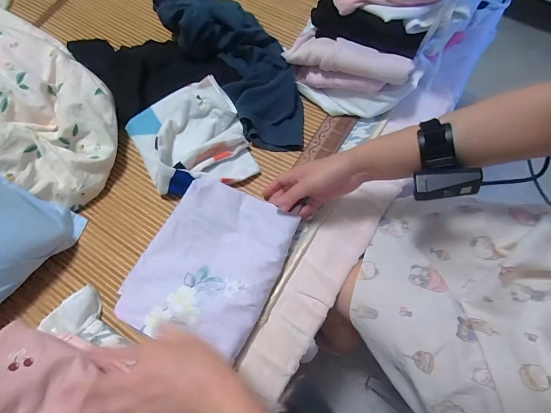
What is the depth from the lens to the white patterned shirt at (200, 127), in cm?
57.0
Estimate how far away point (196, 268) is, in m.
0.466
